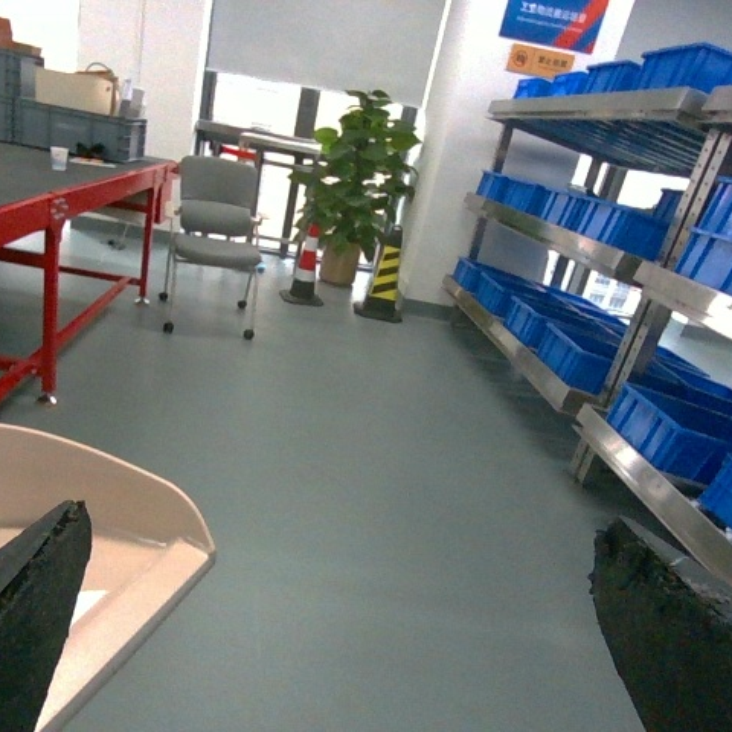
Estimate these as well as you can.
The tray at 17,490 lies ahead of the gripper tips, along the gripper axis, by 18 cm.
The left-right offset of the tray at 17,490 with respect to the end effector is 16 cm to the left.
